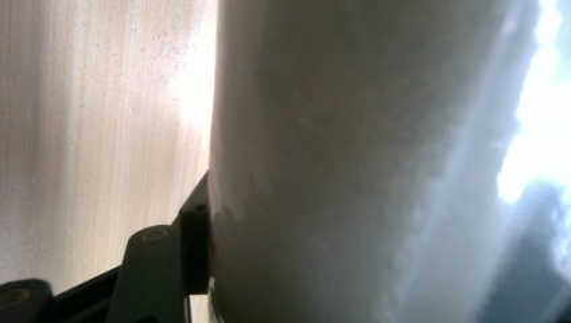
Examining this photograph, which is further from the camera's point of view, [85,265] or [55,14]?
[85,265]

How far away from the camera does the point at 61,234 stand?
0.481 ft

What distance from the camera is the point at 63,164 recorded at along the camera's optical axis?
0.140 meters

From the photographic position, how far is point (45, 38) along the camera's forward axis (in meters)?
0.121

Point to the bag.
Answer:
(377,162)

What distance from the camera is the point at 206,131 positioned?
25.9cm

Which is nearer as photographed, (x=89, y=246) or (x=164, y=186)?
(x=89, y=246)

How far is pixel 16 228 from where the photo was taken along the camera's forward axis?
0.126 m

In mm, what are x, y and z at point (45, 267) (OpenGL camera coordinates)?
(-118, -52, -143)

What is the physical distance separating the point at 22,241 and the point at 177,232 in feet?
0.356

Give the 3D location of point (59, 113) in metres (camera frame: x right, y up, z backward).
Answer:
(-0.103, 0.022, -0.133)

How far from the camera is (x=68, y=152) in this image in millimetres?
141

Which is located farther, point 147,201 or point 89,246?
point 147,201

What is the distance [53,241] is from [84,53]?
0.093 metres

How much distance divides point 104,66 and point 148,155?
64 mm

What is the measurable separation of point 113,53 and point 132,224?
0.354ft

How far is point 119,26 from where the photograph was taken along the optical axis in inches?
6.01

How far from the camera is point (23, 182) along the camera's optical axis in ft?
0.409
